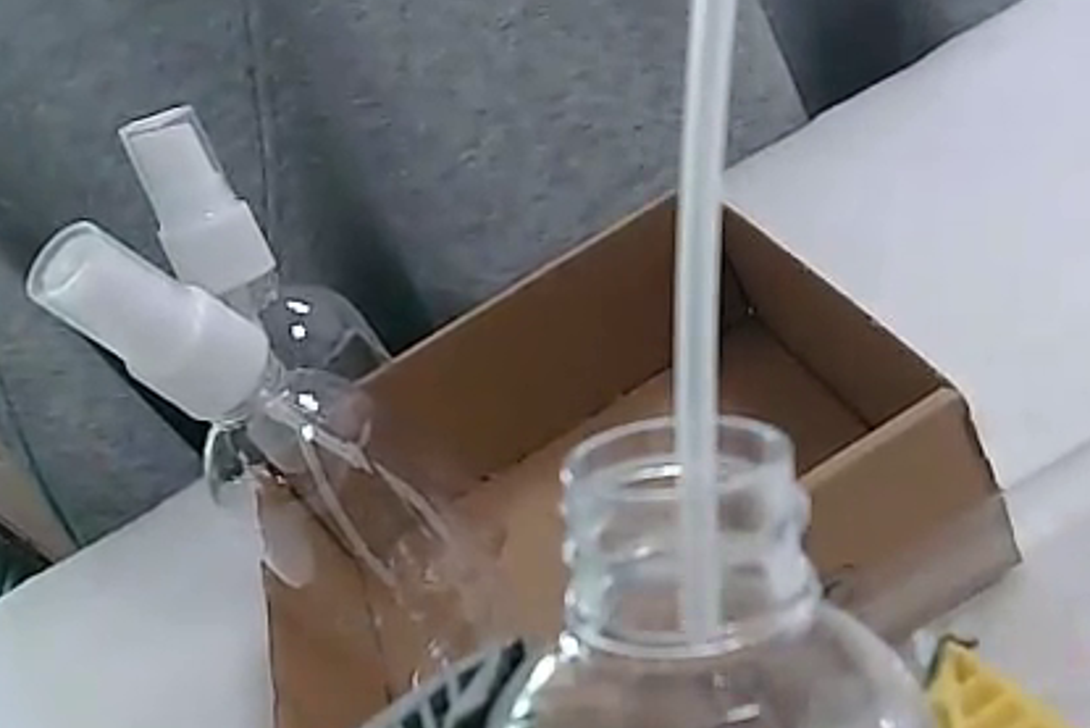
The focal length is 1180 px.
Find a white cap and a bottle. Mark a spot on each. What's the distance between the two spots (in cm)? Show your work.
White cap: at (179, 337), depth ≈ 23.6 cm
Bottle: at (295, 429), depth ≈ 26.0 cm
Offset in the image plane ≈ 2.3 cm
Depth offset = 26.0 − 23.6 = 2.4 cm
Total distance = √(offset in the image plane² + depth offset²) = √(2.3² + 2.4²) = 3.3 cm
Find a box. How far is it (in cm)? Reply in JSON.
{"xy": [566, 358], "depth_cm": 36.5}
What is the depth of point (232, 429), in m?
0.25
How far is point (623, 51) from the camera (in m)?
0.43
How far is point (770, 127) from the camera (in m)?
0.46
